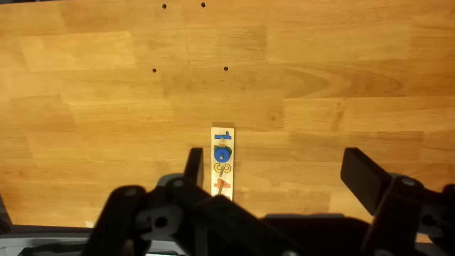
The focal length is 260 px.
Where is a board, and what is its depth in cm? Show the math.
Position in the image: (221, 165)
Endpoints: (211, 163), (233, 163)
Apparent size = 233 - 211 = 22 px
Physical size ≈ 5.5 cm
Distance from the camera = focal length · physical size / apparent size = 260 · 5.5 / 22 = 65.0 cm
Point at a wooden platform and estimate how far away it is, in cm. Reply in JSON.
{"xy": [337, 81], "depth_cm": 53.8}
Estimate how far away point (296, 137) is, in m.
0.593
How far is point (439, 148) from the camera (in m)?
0.559
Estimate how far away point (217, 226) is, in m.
0.083
